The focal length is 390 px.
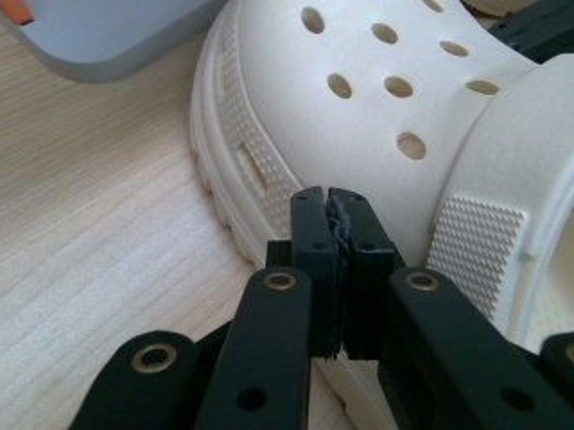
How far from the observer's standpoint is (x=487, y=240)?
85 mm

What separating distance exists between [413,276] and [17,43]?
0.179 m

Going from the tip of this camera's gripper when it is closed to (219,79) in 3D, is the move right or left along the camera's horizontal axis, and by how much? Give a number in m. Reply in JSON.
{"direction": "left", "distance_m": 0.034}

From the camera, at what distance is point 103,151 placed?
152mm

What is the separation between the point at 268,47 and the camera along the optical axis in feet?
0.395

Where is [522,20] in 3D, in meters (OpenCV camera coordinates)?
(0.088, -0.073, 0.144)

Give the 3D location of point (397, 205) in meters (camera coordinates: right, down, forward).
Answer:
(0.029, -0.003, 0.102)

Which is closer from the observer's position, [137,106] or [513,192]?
[513,192]

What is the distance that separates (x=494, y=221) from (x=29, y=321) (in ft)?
0.459

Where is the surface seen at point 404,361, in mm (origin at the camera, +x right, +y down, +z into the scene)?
(22, 27, 73)

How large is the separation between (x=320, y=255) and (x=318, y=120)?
4.9 centimetres

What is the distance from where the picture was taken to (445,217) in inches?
3.63

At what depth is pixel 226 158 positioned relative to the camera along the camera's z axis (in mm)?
131

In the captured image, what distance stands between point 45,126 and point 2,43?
0.042 meters

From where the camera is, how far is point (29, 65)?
0.157 meters

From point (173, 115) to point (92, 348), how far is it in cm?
9.5

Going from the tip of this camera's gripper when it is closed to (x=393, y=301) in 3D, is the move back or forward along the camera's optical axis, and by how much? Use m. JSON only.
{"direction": "back", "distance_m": 0.041}

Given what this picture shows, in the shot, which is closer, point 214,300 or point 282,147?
point 282,147

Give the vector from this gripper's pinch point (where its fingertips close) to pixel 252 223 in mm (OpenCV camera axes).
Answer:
(-21, 1, 17)

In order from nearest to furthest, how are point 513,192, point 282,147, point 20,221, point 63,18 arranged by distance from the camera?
point 513,192 < point 282,147 < point 20,221 < point 63,18

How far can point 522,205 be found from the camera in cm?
8.1

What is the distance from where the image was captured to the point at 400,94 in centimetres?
12.3

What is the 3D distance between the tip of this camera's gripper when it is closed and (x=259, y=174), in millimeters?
28

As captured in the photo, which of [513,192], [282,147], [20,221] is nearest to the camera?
[513,192]

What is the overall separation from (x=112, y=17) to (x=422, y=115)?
0.438 feet

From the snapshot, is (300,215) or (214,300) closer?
(300,215)

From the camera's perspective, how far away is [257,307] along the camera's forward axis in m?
0.067
